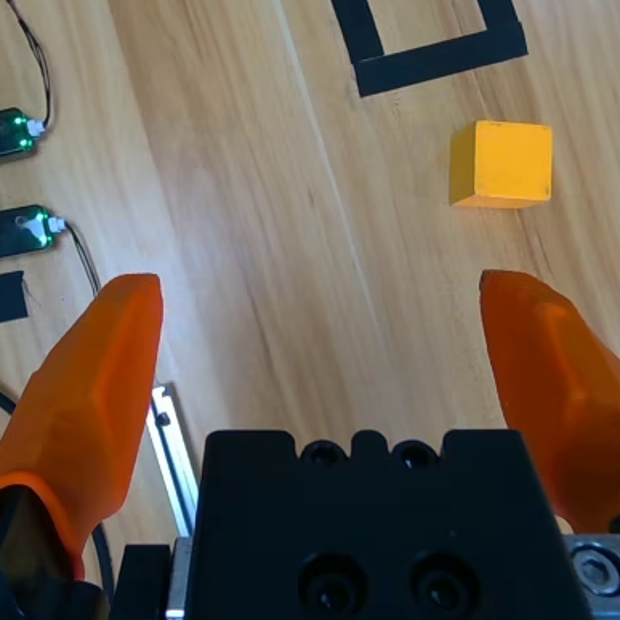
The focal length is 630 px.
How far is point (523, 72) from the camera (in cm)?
35.8
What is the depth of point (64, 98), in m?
0.337
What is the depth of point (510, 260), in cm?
35.1
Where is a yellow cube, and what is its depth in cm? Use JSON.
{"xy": [499, 157], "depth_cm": 31.3}
